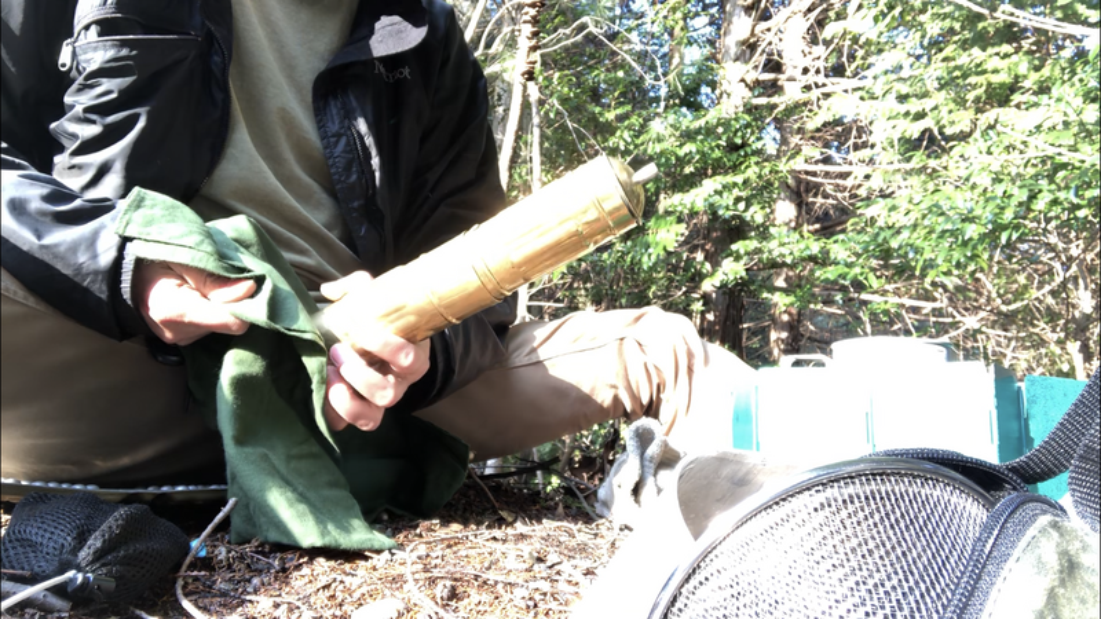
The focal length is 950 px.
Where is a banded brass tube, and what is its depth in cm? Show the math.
Position in the image: (496, 255)
Edges: (325, 337), (655, 172)
Apparent size = sqrt((655 - 325)^2 + (337 - 172)^2) = 369 px
Actual size: about 24.7 cm
Distance = focal length * actual size / apparent size = 950 * 24.7 / 369 = 63.6 cm
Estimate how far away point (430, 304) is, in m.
0.67
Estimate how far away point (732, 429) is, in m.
0.92
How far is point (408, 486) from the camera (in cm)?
92.0
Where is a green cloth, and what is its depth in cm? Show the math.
Position in the image: (288, 398)
Edges: (139, 189), (390, 546)
Apparent size = sqrt((390 - 139)^2 + (546 - 189)^2) = 436 px
Actual size: about 33.7 cm
Distance = focal length * actual size / apparent size = 950 * 33.7 / 436 = 73.4 cm
